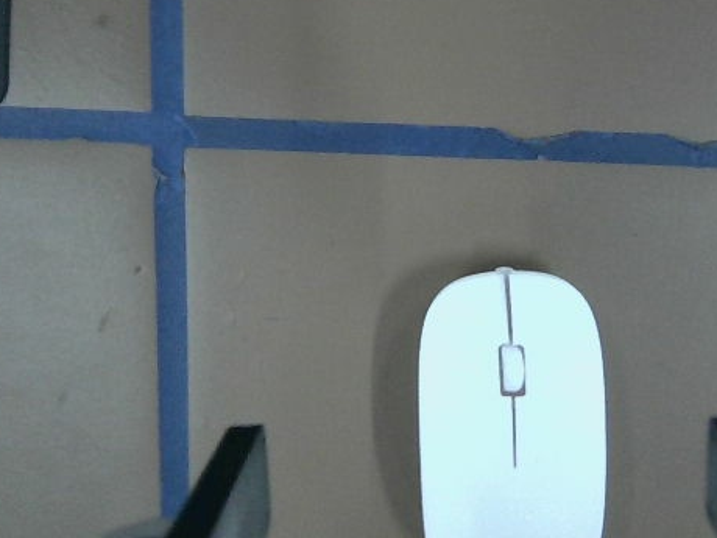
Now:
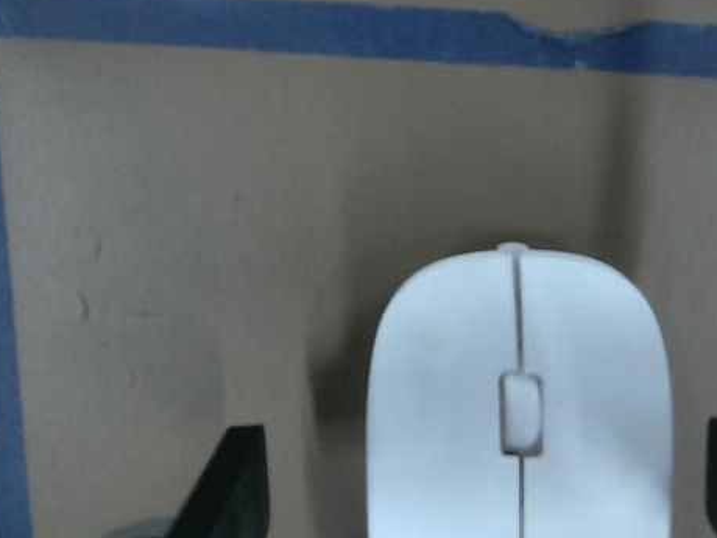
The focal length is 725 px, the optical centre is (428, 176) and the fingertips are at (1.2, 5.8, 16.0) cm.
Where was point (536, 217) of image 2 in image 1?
[517, 251]
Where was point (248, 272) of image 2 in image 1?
[338, 290]
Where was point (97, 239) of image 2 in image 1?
[244, 271]
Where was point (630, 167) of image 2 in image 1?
[574, 219]
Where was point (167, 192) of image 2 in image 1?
[289, 241]
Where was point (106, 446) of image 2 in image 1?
[242, 408]
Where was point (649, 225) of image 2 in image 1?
[587, 255]
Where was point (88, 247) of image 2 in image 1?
[238, 276]
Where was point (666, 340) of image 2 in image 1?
[599, 326]
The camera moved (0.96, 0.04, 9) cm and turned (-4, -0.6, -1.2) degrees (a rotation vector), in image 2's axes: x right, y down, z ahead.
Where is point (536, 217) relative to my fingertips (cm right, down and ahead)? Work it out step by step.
In image 1: (517, 251)
Lens distortion: small
With the camera's turn undone = (517, 251) rotated by (4, 0.6, 1.2) degrees = (523, 202)
Shift in y = 202 − 217 = -15 px
Pixels from centre = 202 − 176 = 26 px
Depth = (focal length × move down − pixels from centre × move ahead) ÷ shift = (725 × 0.04 − 26 × 9) ÷ (-15) = (29 − 234) ÷ (-15) = -205 ÷ (-15) = 13.7 cm
Right of the camera = (x − centre x) × depth ÷ focal length = (536 − 428) × 13.7 ÷ 725 = 2.0 cm
Down from the camera = (y − centre y) × depth ÷ focal length = (217 − 176) × 13.7 ÷ 725 = 0.8 cm
Offset = (right, down, depth) − fingertips = (2.0, 0.8, 13.7) − (1.2, 5.8, 16.0) = (0.8, -5.0, -2.3) cm
If I closed now, would that point be between the fingertips? no
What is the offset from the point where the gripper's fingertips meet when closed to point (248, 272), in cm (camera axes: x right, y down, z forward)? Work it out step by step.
In image 1: (338, 290)
Lens distortion: small
With the camera's turn undone = (338, 290) rotated by (4, 0.6, 1.2) degrees = (345, 237)
Shift in x = 345 − 248 = 97 px
Pixels from centre = 345 − 428 = -83 px
Depth = (focal length × move right − pixels from centre × move ahead) ÷ shift = (725 × 0.96 − (-83) × 9) ÷ 97 = (696 − (-747)) ÷ 97 = 1443 ÷ 97 = 14.9 cm
Right of the camera = (x − centre x) × depth ÷ focal length = (248 − 428) × 14.9 ÷ 725 = -3.7 cm
Down from the camera = (y − centre y) × depth ÷ focal length = (272 − 176) × 14.9 ÷ 725 = 2.0 cm
Offset = (right, down, depth) − fingertips = (-3.7, 2.0, 14.9) − (1.2, 5.8, 16.0) = (-4.9, -3.8, -1.1) cm
If I closed now, would that point be between the fingertips? no
